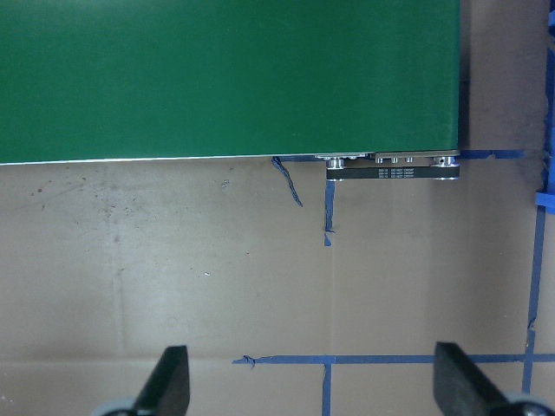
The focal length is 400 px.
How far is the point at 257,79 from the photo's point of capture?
370 millimetres

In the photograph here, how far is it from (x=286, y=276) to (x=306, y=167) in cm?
12.7

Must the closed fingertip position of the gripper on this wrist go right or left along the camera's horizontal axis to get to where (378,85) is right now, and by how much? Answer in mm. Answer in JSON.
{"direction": "right", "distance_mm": 79}

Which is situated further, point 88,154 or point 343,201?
point 343,201

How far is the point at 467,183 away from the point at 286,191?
0.202 metres

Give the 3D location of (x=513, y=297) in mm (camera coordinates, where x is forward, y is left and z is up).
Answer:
(464, -271, -104)

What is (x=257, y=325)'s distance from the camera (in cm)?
47.4

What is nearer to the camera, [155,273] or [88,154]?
[88,154]

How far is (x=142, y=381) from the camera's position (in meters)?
0.485

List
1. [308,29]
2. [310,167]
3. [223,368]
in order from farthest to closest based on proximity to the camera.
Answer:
[223,368] → [310,167] → [308,29]

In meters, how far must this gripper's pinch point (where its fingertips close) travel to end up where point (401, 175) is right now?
0.264

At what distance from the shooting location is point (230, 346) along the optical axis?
18.81 inches

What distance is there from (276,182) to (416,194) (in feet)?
0.517

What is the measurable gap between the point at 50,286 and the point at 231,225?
0.738 feet

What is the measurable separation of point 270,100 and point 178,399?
29.1cm

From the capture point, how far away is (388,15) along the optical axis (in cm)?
36.2

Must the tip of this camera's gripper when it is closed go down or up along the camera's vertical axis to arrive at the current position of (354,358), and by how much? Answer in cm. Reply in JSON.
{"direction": "down", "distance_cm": 12.0}

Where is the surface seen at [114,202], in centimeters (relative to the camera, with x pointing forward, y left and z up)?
(45.7, 18.7, 0.6)

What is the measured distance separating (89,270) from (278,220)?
0.746 feet

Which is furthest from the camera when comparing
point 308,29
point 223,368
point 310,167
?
point 223,368

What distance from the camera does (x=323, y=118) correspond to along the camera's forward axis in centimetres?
37.3

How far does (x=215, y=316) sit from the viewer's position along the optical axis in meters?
0.473

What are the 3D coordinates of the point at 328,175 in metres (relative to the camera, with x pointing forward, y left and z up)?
(0.408, -0.049, 0.033)

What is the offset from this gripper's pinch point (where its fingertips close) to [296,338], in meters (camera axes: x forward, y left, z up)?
(0.315, -0.008, -0.096)

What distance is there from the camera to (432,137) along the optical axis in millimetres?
373

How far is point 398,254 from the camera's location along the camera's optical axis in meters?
0.460

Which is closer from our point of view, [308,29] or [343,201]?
[308,29]
